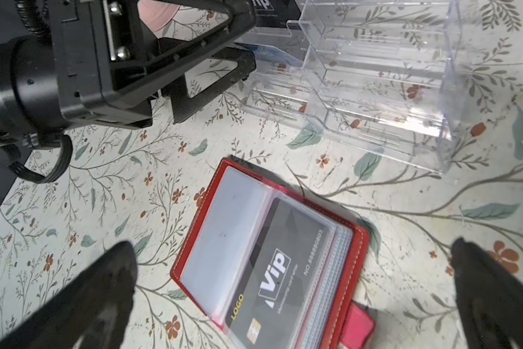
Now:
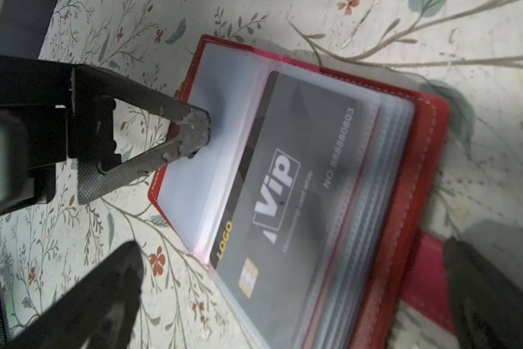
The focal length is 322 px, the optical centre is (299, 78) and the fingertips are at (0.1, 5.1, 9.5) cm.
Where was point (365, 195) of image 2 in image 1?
[325, 280]
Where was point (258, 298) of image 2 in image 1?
[260, 342]
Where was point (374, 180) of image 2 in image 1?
[330, 272]
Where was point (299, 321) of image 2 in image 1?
out of view
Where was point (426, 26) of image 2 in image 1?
[361, 185]
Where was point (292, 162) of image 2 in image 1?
[285, 257]
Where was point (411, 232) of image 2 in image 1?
[347, 302]
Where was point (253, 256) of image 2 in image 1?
[257, 316]
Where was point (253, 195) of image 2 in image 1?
[259, 277]
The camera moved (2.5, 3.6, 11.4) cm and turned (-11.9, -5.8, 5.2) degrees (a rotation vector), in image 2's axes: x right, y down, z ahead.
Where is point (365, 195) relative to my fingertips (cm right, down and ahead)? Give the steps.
In image 1: (325, 280)
Lens distortion: small
Corrected for the turn = (325, 280) rotated by (11.9, 5.8, -5.2) degrees = (368, 195)
Shift in x = 368 - 365 = 3 px, too small to triangulate
Estimated depth ≈ 10.3 cm
Right of the camera ≈ 2.1 cm
Down from the camera ≈ 3.5 cm
Offset = (right, down, depth) - fingertips = (2.1, 3.5, 10.3) - (0.1, 5.1, 9.5) = (2.0, -1.6, 0.8) cm
Between the fingers? maybe
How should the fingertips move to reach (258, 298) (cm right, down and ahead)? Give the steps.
In image 1: (260, 342)
Lens distortion: small
Corrected for the turn = (260, 342) rotated by (11.9, 5.8, -5.2) degrees = (314, 245)
Shift in x = 314 - 258 = 56 px
Pixels from centre = 314 - 299 = 15 px
Depth = (focal length × move right - pixels from centre × move ahead) / shift = (322 × 2.5 - 15 × 11.4) / 56 = (805 - 171) / 56 = 634 / 56 = 11.3 cm
Right of the camera ≈ -1.4 cm
Down from the camera ≈ 7.2 cm
Offset = (right, down, depth) - fingertips = (-1.4, 7.2, 11.3) - (0.1, 5.1, 9.5) = (-1.5, 2.1, 1.8) cm
Between the fingers? no
